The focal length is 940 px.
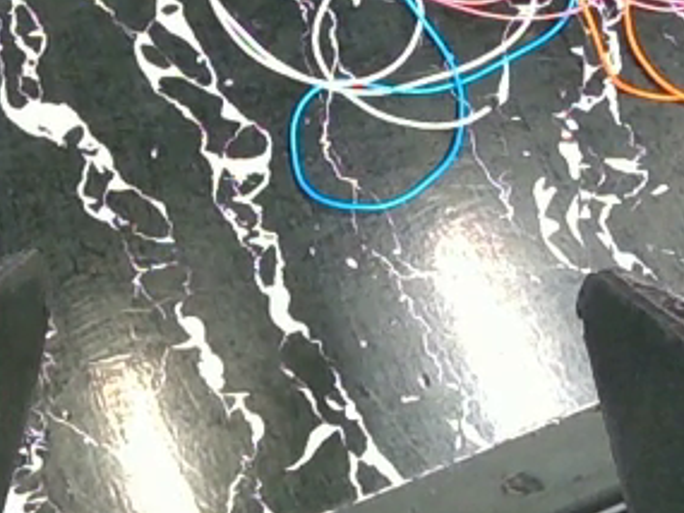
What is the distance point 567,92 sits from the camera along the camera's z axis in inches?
14.07

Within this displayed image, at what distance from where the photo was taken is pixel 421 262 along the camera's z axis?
0.353 metres

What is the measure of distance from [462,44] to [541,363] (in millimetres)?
124

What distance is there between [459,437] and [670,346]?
23.7cm

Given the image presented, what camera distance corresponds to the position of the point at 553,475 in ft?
1.180

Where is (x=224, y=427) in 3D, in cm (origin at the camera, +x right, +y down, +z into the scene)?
(-4.3, 6.2, 34.8)

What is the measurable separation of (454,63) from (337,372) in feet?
0.410

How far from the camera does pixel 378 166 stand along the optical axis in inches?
13.96

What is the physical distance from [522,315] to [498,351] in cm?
1.6

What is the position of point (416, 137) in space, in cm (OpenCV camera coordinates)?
(2.8, -4.6, 35.5)

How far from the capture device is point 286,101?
0.355m

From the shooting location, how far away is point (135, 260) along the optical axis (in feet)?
1.151

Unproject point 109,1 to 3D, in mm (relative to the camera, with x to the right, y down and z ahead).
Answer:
(-91, -100, 356)

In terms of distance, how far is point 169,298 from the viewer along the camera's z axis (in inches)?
13.79

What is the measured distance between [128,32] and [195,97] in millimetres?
37

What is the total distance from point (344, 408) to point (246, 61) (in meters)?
0.136

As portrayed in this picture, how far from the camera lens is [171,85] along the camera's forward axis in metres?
0.355

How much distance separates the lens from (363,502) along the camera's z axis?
0.349 meters
